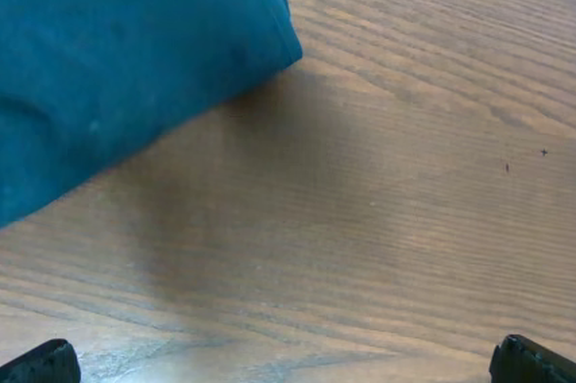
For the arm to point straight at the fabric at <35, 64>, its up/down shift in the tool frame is 4.2 cm up.
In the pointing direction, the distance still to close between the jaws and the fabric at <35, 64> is 13.9 cm.
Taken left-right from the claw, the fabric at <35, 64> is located 11.6 cm left.
